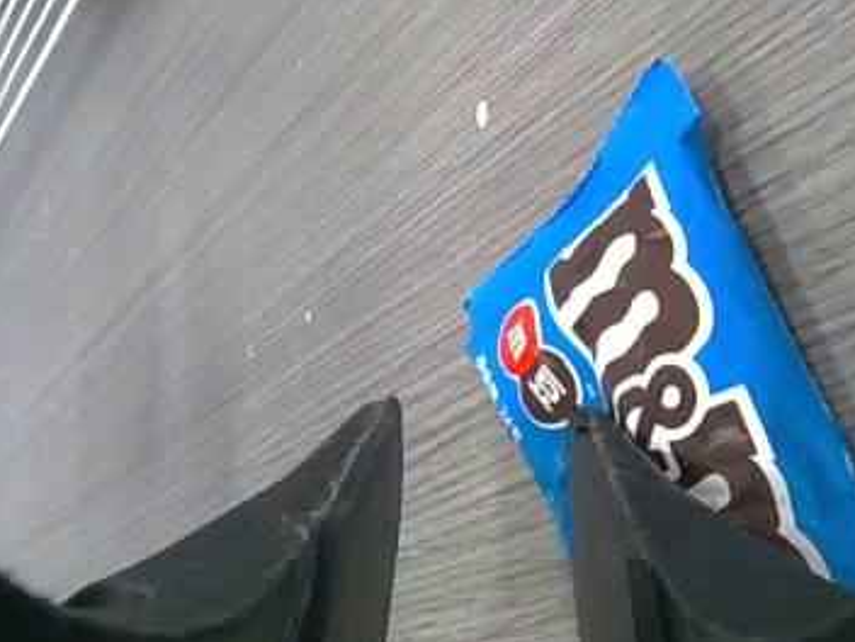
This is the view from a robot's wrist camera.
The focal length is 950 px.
1. How far must the jaws travel forward to reach the level of the blue candy bag @ (632, 312)? (Unit: mm) Digits only.
13
2. Tell me whether the blue candy bag @ (632, 312) sits left of the fingers. True or false?
false
